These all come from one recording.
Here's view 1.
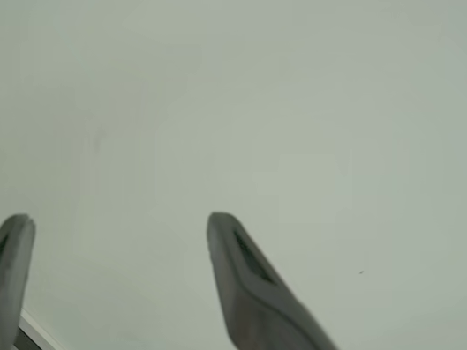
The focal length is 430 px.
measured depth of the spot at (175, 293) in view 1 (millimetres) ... 715
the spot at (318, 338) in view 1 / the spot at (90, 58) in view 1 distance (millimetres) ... 511
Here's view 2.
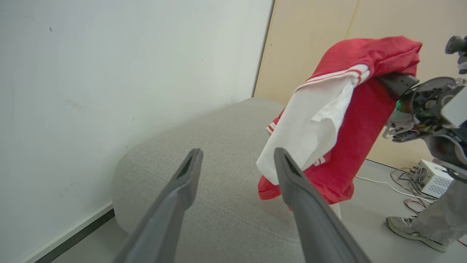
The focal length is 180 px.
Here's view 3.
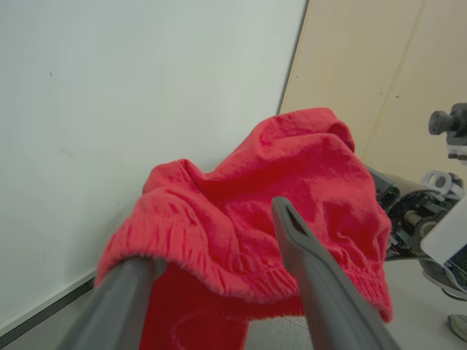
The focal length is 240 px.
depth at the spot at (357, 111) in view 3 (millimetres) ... 1429
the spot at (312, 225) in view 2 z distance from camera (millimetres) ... 63
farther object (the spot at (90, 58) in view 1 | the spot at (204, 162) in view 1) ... spot at (204, 162) in view 1
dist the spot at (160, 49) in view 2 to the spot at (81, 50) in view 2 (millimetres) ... 248
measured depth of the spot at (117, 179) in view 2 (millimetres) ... 459
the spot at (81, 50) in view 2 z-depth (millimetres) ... 401
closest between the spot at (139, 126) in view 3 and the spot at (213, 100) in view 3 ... spot at (139, 126) in view 3
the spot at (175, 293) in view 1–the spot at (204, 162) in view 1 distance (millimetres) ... 247
